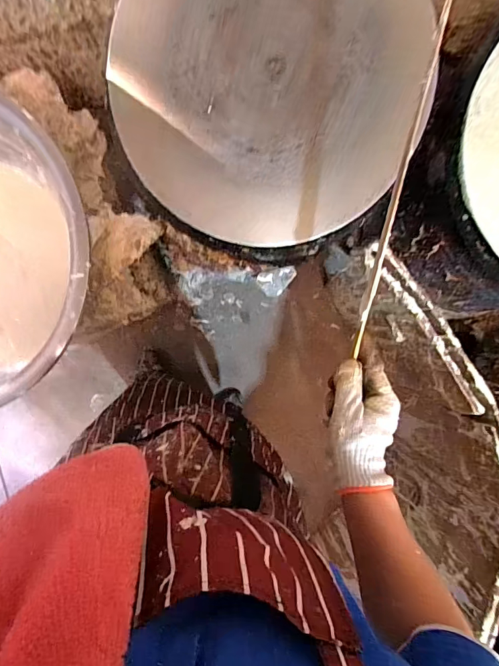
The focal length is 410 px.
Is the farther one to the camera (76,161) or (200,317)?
(200,317)

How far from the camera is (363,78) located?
21.75 inches

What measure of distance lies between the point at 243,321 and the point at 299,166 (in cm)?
89.2

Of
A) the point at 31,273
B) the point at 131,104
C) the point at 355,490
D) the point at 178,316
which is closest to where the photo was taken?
the point at 355,490

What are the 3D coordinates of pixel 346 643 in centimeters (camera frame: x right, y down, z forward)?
(5.7, 18.4, 21.9)

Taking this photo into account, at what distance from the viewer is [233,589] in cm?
20.2

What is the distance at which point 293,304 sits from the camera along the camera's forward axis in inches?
55.24

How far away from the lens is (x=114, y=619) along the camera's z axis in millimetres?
169

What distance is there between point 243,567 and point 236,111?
19.90 inches

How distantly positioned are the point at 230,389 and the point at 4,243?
0.815 m

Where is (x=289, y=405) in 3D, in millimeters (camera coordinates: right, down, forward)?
(126, 263, 1381)

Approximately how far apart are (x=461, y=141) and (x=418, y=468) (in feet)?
2.390

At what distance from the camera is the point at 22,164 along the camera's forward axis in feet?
2.419

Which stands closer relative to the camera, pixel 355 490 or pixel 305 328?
pixel 355 490

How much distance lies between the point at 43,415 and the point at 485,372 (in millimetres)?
1327

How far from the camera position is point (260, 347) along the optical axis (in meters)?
1.414

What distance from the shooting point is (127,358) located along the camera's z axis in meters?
1.372

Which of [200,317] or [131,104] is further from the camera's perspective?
[200,317]

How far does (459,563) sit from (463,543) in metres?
0.039

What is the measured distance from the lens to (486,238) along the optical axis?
0.562 meters

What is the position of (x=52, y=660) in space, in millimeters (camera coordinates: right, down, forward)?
(-80, 134, 139)

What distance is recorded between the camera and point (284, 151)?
540mm

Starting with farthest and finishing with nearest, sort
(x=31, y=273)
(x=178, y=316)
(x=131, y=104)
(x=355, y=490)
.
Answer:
(x=178, y=316), (x=31, y=273), (x=131, y=104), (x=355, y=490)
